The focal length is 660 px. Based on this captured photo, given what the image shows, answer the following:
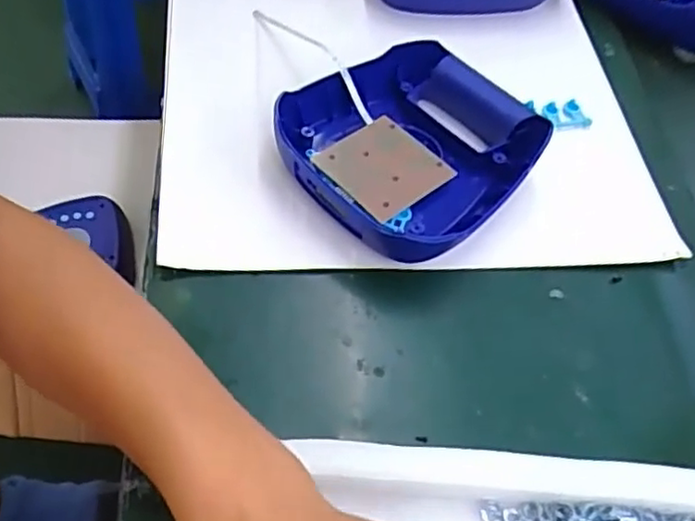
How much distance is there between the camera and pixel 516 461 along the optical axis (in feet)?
1.20

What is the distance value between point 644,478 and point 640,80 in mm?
386

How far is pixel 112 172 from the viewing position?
103.4 cm

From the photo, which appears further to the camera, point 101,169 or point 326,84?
point 101,169

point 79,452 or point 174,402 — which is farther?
point 79,452

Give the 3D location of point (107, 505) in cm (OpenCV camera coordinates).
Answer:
(-19.2, 19.6, 50.1)

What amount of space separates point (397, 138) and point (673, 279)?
0.715 feet

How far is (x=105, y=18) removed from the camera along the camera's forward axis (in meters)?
1.29

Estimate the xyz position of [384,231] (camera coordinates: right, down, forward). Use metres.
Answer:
(0.022, -0.019, 0.454)

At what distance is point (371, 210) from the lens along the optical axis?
467 mm

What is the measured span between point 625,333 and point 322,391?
0.695 feet

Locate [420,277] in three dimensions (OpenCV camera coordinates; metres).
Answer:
(0.048, 0.012, 0.476)

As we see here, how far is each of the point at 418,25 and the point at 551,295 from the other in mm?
310

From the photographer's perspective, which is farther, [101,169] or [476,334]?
[101,169]

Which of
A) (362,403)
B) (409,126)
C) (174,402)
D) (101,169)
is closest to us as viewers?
(174,402)

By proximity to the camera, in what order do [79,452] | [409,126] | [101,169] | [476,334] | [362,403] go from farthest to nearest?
1. [101,169]
2. [79,452]
3. [409,126]
4. [476,334]
5. [362,403]

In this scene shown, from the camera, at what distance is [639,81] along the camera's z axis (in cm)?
62.1

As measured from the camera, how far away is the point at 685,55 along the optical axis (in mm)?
658

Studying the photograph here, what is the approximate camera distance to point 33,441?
86.9cm

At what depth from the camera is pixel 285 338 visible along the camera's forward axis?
42.7 cm

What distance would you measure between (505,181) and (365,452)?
0.803ft

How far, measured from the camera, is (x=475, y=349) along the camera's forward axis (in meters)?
0.45

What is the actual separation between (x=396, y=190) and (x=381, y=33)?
0.25m
